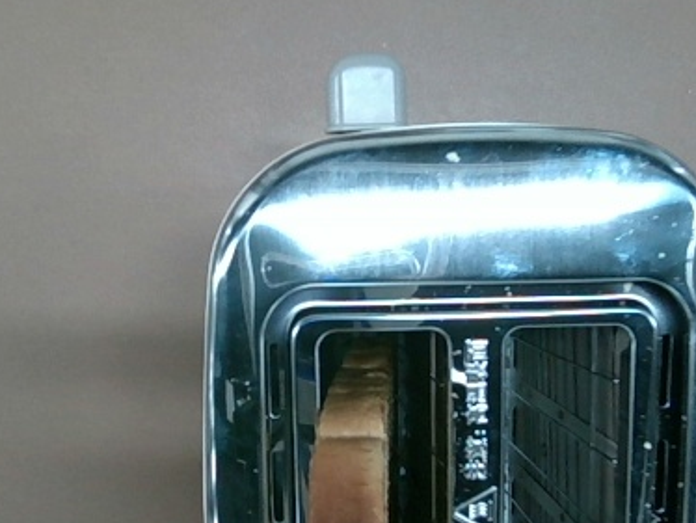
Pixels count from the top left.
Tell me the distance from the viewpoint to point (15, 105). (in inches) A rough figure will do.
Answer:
14
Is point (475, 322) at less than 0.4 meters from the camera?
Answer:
Yes
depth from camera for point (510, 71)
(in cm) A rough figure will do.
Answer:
38
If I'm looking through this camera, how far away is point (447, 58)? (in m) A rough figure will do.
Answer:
0.38
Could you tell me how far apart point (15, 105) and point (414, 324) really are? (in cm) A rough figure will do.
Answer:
27
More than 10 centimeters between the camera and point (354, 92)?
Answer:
Yes
